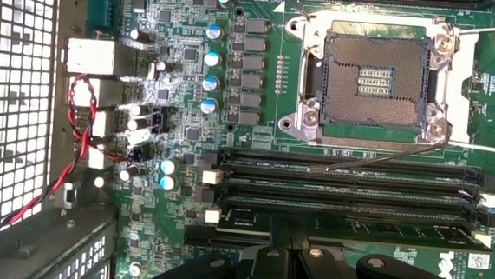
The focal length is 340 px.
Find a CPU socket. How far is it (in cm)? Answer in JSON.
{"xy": [386, 71], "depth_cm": 19.3}
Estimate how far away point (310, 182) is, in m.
0.195
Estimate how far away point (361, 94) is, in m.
0.194
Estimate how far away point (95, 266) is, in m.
0.182
